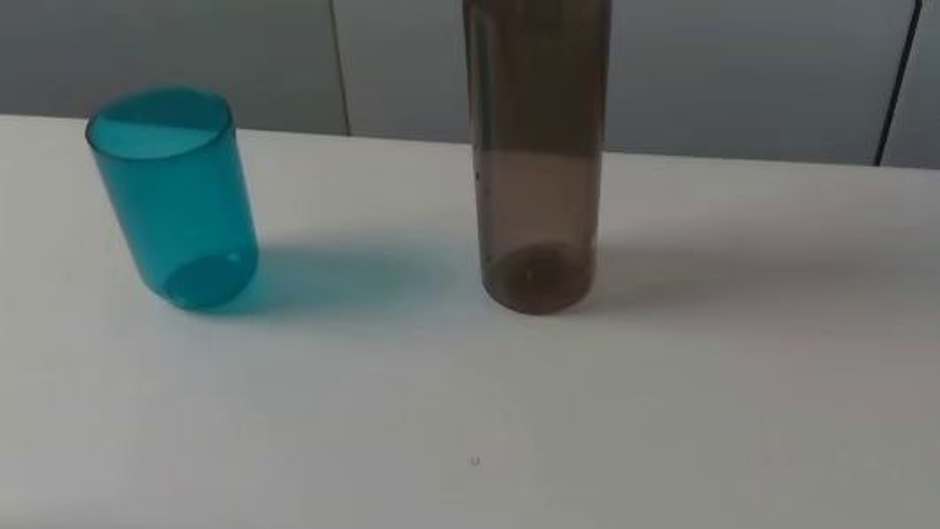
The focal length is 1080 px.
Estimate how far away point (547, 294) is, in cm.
56.3
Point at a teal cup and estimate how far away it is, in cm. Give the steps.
Location: (174, 197)
Edge pixels: (144, 90), (227, 301)
Size in the image = √((227 - 144)² + (301 - 90)²) = 227 px
Real size ≈ 11.3 cm
Distance = focal length · real size / size in the image = 1080 · 11.3 / 227 = 53.8 cm
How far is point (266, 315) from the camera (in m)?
0.567
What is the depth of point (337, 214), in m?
0.629
